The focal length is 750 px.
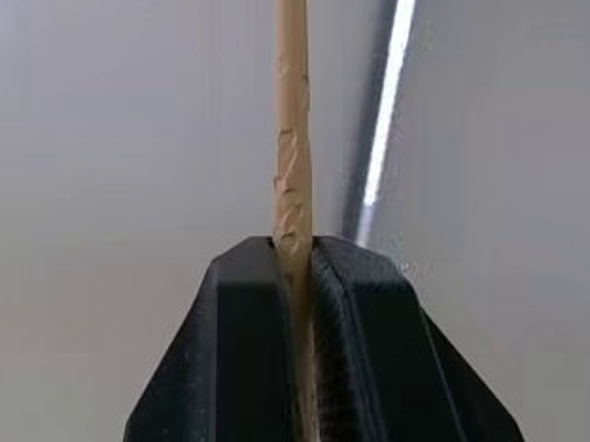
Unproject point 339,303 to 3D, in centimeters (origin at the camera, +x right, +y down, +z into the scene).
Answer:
(0.4, 0.8, 7.7)

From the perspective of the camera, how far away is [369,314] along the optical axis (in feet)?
0.25

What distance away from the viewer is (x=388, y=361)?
0.231ft

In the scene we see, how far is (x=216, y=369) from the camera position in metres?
0.07

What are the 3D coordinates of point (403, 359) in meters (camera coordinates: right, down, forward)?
(0.010, 0.013, 0.071)

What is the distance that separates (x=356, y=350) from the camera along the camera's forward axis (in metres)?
0.07

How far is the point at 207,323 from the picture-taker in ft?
0.24

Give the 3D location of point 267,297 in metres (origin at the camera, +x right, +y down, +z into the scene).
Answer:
(-0.003, 0.007, 0.074)

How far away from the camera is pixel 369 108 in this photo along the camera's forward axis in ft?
2.60

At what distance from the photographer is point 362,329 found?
73 mm

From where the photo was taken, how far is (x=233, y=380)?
0.07 meters

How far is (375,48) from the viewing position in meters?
0.79
